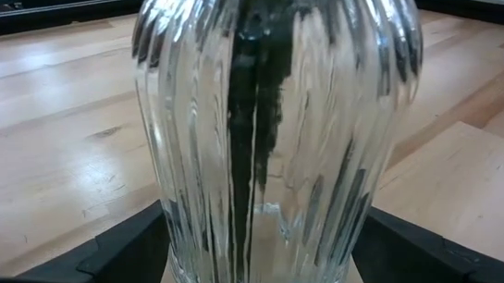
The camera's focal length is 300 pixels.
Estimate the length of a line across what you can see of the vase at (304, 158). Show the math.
Physical size ~ 5.8 cm
Edge pixels: (153, 158), (387, 158)
Size in pixels = 387 - 153 = 234 px
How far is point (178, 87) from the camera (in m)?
0.063
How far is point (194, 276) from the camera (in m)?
0.087
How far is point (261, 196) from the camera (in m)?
0.067
